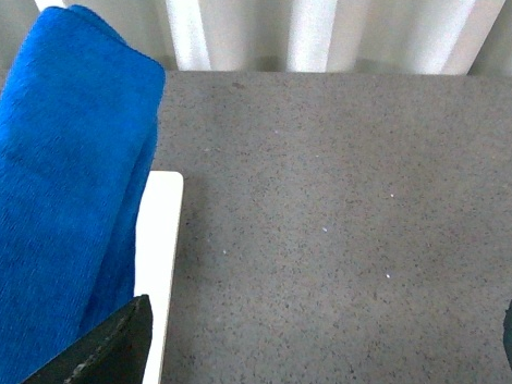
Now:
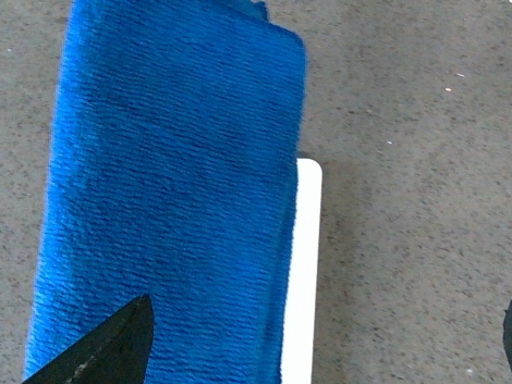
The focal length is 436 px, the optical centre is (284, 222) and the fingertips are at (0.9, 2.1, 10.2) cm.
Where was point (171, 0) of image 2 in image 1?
[89, 31]
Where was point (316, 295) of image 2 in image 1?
[175, 260]
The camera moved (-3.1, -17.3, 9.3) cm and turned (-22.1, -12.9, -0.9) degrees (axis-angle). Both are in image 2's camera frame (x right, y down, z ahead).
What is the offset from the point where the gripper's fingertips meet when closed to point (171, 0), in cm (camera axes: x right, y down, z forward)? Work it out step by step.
Same point in image 1: (89, 31)
Lens distortion: small
Corrected for the turn = (89, 31) rotated by (22.1, 12.9, 0.9) degrees = (165, -198)
Shift in y = -198 - 0 = -198 px
Pixels from centre = -198 - 222 = -420 px
Depth = (focal length × move down - pixels from centre × move ahead) / shift = (436 × (-17.3) - (-420) × 9.3) / (-198) = (-7542.8 - (-3906)) / (-198) = -3636.8 / (-198) = 18.4 cm
Right of the camera = (x - centre x) × depth / focal length = (171 - 284) × 18.4 / 436 = -4.8 cm
Down from the camera = (y - centre y) × depth / focal length = (0 - 222) × 18.4 / 436 = -9.4 cm
Offset = (right, down, depth) - fingertips = (-4.8, -9.4, 18.4) - (0.9, 2.1, 10.2) = (-5.7, -11.5, 8.2) cm
If I closed now, would that point be between the fingertips? no
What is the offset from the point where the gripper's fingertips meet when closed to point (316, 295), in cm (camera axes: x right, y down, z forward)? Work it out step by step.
Same point in image 1: (175, 260)
Lens distortion: small
Corrected for the turn = (175, 260) rotated by (22.1, 12.9, 0.9) degrees = (275, 87)
Shift in y = 87 - 295 = -208 px
Pixels from centre = 87 - 222 = -135 px
Depth = (focal length × move down - pixels from centre × move ahead) / shift = (436 × (-17.3) - (-135) × 9.3) / (-208) = (-7542.8 - (-1255.5)) / (-208) = -6287.3 / (-208) = 30.2 cm
Right of the camera = (x - centre x) × depth / focal length = (316 - 284) × 30.2 / 436 = 2.2 cm
Down from the camera = (y - centre y) × depth / focal length = (295 - 222) × 30.2 / 436 = 5.1 cm
Offset = (right, down, depth) - fingertips = (2.2, 5.1, 30.2) - (0.9, 2.1, 10.2) = (1.3, 3.0, 20.0) cm
If I closed now, would that point be between the fingertips? no
